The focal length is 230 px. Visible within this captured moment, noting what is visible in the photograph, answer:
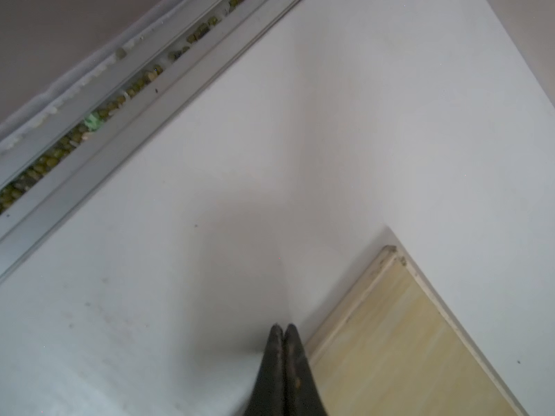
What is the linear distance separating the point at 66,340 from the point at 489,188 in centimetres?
20.5

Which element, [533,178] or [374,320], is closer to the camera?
[374,320]

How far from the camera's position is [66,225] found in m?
0.081

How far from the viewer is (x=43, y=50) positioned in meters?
0.105

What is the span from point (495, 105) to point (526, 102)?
0.028 meters

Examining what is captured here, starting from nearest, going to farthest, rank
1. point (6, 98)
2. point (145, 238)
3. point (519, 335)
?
point (145, 238) < point (6, 98) < point (519, 335)

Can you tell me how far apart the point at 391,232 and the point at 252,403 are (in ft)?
0.290

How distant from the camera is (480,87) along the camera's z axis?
13.2 centimetres

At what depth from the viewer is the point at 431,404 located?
0.111 meters

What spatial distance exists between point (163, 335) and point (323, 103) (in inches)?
4.31

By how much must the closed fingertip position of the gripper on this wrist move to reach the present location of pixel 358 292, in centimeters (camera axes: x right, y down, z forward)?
(3.5, -1.3, 0.9)

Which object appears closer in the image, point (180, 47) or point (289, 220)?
point (289, 220)

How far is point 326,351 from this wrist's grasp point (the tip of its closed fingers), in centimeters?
2.1

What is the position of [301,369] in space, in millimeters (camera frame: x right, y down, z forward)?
(7, 46, 71)

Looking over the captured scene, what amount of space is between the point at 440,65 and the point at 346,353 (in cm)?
14.6

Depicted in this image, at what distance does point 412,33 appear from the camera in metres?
0.120

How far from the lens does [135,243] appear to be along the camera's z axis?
8.6 centimetres

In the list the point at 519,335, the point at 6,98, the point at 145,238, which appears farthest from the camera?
the point at 519,335

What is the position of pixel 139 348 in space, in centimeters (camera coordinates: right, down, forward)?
(-4.9, 4.7, 8.5)

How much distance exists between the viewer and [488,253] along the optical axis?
0.130 meters

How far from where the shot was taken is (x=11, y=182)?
4.67 inches

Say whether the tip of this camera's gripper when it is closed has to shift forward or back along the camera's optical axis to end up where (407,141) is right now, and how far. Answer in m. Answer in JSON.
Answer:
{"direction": "forward", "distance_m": 0.021}

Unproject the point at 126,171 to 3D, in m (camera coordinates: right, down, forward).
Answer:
(-0.055, -0.012, 0.086)

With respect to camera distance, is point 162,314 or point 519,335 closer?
point 162,314

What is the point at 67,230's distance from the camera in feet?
0.266

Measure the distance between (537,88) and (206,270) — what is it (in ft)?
0.727

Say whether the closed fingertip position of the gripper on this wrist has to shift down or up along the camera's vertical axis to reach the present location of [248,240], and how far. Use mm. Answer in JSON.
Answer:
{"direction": "up", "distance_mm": 36}
